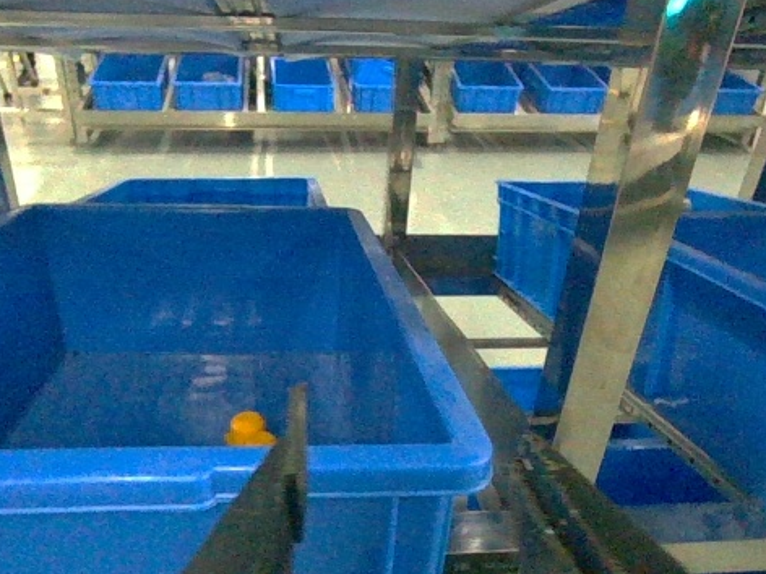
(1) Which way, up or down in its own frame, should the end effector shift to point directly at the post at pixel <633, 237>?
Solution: down
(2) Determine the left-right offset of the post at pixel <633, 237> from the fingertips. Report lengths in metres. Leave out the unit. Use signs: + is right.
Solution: +0.145
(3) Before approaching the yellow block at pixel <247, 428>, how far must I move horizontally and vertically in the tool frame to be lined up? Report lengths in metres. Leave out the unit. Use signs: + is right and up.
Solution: -0.080, -0.253
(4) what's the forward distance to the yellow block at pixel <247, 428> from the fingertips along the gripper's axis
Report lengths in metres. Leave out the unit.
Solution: 0.302
